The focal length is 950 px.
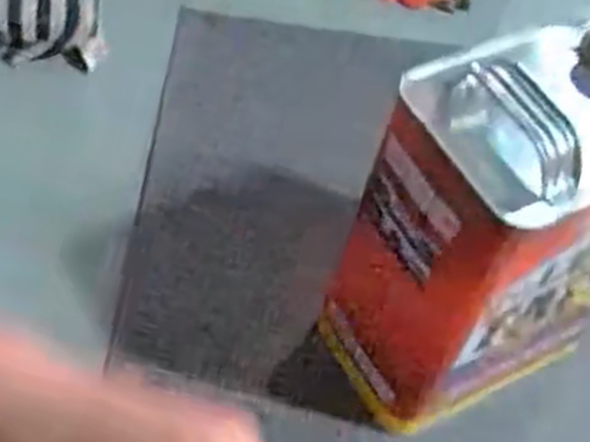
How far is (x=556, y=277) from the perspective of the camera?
52.4cm

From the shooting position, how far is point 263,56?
2.884 ft

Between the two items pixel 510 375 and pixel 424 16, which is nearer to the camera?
pixel 510 375

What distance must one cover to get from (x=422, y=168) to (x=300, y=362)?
0.211m

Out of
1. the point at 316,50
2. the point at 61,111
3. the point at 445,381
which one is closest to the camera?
the point at 445,381

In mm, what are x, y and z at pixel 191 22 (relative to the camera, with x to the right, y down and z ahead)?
(-97, -186, 878)

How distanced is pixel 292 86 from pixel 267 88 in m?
0.024

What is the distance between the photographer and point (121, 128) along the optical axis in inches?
37.01

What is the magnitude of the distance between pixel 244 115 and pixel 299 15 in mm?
115

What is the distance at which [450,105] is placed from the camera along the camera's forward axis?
0.474 metres

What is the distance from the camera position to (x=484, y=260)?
479 millimetres

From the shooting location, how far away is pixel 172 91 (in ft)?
2.989

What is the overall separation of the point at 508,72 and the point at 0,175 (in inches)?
25.78

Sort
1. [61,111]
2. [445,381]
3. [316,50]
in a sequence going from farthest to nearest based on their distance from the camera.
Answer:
[61,111] → [316,50] → [445,381]

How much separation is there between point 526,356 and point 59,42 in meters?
0.444

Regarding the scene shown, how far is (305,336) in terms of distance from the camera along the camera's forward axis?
641 mm

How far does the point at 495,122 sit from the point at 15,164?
63.7 cm

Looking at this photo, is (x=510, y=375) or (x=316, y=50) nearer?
(x=510, y=375)

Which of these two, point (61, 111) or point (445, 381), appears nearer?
point (445, 381)

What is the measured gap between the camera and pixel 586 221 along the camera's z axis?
1.510ft

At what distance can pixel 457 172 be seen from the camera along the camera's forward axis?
454mm

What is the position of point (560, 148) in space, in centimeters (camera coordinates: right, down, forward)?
(12.5, -3.5, 45.9)

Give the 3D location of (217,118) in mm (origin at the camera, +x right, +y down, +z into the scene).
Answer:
(-76, -100, 913)
